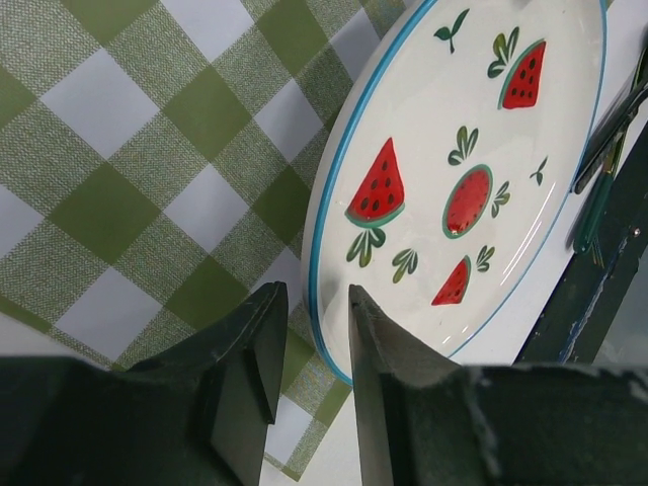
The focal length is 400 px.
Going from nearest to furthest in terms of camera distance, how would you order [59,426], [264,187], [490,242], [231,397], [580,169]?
[59,426]
[231,397]
[264,187]
[490,242]
[580,169]

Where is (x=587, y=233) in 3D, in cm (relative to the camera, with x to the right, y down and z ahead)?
(21.7, -1.1, 32.8)

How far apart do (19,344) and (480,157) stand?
198mm

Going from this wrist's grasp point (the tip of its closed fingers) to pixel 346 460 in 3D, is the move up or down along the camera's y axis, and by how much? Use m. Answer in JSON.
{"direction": "down", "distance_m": 0.100}

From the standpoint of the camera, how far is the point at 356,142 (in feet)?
0.433

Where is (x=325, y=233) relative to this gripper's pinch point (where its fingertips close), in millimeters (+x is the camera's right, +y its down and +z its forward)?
(4, -21, -10)

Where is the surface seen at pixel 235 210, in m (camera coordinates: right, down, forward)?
(-0.037, -0.015, 0.157)

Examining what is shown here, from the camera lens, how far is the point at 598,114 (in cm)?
32.7

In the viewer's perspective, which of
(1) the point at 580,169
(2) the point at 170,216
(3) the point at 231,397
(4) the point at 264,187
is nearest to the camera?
(3) the point at 231,397

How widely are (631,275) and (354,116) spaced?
0.455m

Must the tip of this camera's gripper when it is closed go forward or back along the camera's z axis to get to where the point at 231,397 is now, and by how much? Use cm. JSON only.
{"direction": "back", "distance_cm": 8.1}

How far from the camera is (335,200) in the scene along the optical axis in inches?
5.39

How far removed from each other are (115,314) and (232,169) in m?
0.067

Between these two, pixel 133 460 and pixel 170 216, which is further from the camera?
pixel 170 216

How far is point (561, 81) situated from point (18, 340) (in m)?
0.261

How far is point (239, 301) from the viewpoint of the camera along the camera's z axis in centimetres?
16.4

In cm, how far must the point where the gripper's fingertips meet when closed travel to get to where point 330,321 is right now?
1.7

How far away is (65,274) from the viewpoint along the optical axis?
0.414 ft

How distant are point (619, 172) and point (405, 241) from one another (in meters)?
0.317

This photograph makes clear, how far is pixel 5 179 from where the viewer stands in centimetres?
11.4

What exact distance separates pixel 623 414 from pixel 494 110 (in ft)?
0.581

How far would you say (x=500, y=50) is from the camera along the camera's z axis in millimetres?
163

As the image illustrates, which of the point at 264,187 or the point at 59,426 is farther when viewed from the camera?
the point at 264,187

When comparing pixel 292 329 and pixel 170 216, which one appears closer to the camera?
pixel 170 216

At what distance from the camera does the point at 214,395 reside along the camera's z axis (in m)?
0.059

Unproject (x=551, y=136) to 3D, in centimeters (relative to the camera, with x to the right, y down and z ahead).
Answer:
(12.9, -6.4, 22.7)

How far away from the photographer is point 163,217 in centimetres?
14.1
